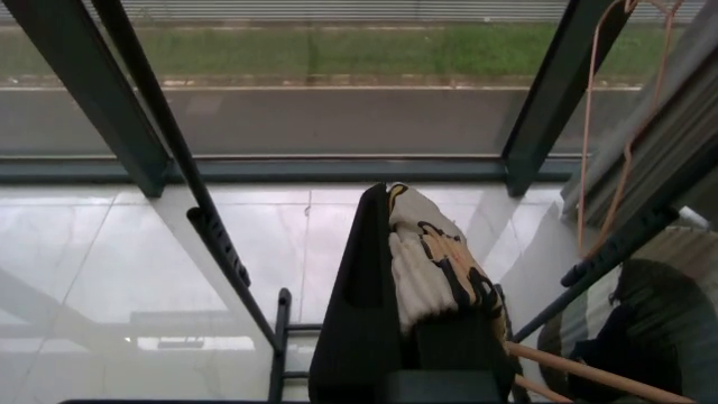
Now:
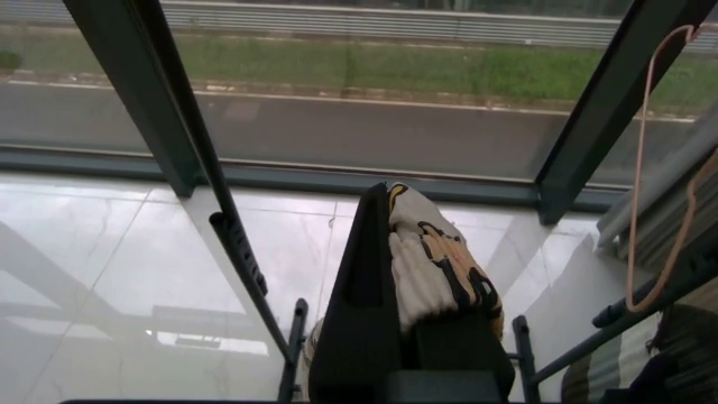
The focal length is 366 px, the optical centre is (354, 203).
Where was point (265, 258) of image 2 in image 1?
[244, 251]
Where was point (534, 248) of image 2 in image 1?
[505, 220]
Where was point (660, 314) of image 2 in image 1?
[619, 268]
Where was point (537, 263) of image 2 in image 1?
[509, 234]
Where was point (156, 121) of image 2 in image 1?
[115, 121]
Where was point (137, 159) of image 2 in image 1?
[98, 162]
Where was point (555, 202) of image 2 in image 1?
[521, 174]
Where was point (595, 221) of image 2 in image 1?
[558, 190]
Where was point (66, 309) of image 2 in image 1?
[37, 324]
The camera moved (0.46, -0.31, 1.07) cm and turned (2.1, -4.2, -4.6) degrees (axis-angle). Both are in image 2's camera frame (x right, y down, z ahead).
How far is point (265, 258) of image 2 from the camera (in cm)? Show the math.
Same point in image 1: (244, 251)
Lens distortion: small
Without the rotation = (244, 251) rotated by (-2.1, 4.2, 4.6) degrees = (268, 256)
Shift in x = 268 − 265 = 3 px, too small to triangulate
Depth ≈ 136.6 cm
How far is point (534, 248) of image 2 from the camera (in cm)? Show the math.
Same point in image 1: (505, 220)
Lens distortion: small
Without the rotation = (505, 220) rotated by (-2.1, 4.2, 4.6) degrees = (535, 248)
Shift in x = 535 − 534 = 1 px, too small to triangulate
Depth ≈ 139.6 cm
